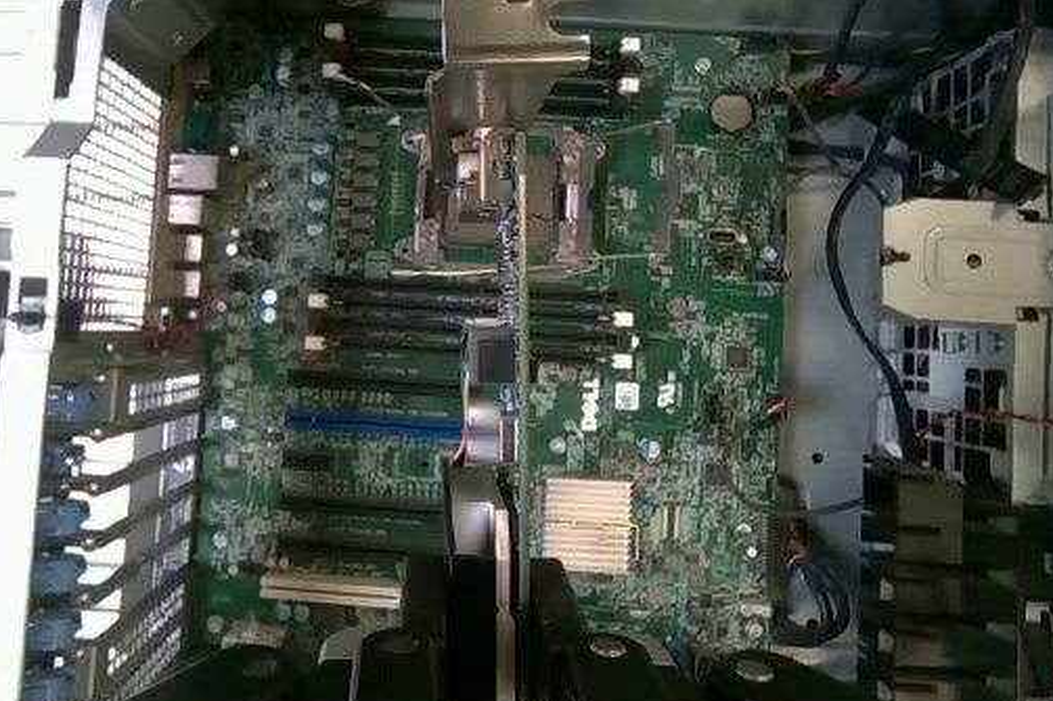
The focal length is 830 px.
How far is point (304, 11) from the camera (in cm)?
41.7
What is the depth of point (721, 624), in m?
0.388
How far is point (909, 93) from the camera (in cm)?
37.0
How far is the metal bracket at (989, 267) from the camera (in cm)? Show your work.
Real span: about 4.7 cm
Endpoints: (986, 323), (993, 204)
Apparent span = sqrt((993 - 986)^2 + (323 - 204)^2) = 119 px
Depth = focal length * real span / apparent span = 830 * 4.7 / 119 = 32.8 cm
